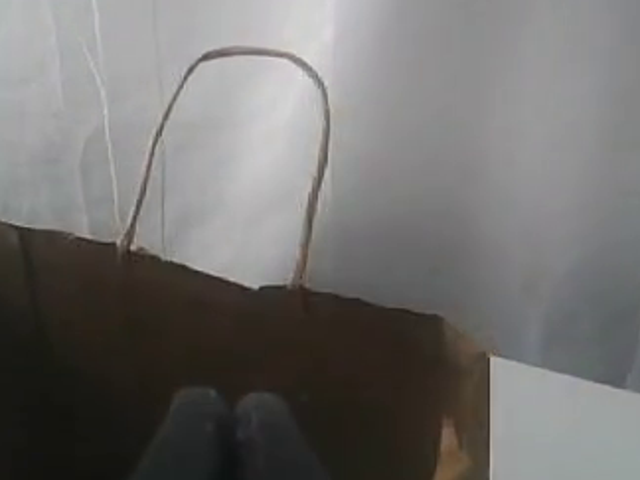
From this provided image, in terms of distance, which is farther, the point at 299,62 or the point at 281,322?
the point at 299,62

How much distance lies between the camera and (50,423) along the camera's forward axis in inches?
16.13

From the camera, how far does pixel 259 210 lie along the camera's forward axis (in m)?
0.81

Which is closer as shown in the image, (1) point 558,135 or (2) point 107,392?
(2) point 107,392

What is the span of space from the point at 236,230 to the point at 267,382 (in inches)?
18.73

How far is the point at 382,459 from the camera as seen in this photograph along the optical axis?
359 millimetres

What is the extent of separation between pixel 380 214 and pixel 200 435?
0.67 meters

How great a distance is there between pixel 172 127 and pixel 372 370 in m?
0.50

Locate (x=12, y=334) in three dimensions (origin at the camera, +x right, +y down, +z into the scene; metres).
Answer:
(-0.122, 0.038, 0.379)

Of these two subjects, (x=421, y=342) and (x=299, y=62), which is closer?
(x=421, y=342)

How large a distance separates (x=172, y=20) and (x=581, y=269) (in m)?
0.36

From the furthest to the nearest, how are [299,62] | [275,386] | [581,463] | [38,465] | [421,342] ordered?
[299,62] > [581,463] > [38,465] > [275,386] > [421,342]

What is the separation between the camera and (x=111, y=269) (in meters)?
0.35

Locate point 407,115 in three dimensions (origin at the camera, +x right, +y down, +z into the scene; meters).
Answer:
(0.063, -0.090, 0.707)

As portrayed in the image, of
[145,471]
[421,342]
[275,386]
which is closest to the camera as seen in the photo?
[145,471]

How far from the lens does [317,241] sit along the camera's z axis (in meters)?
0.80

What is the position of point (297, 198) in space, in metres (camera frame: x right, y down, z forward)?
(-0.018, -0.034, 0.786)

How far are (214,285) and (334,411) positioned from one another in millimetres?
63

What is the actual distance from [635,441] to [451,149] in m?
0.23

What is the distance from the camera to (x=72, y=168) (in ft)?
2.85

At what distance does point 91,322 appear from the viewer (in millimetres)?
368

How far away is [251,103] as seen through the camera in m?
0.75

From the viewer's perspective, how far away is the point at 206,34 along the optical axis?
735 millimetres
